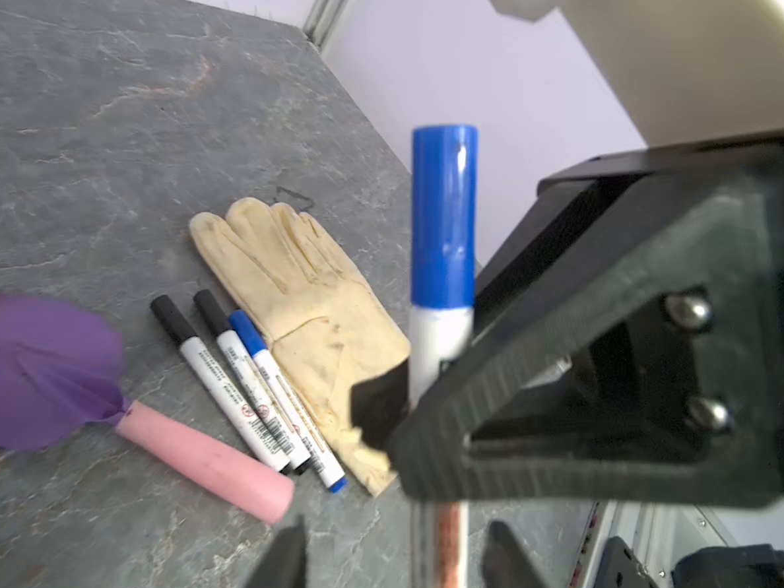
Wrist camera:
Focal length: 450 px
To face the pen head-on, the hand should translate 1.2 cm to the right and 3.6 cm up.
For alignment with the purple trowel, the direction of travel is left.
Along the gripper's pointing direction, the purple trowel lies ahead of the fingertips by 12.0 cm.
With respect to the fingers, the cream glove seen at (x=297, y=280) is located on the left.
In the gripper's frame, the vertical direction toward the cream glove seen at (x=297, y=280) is down.
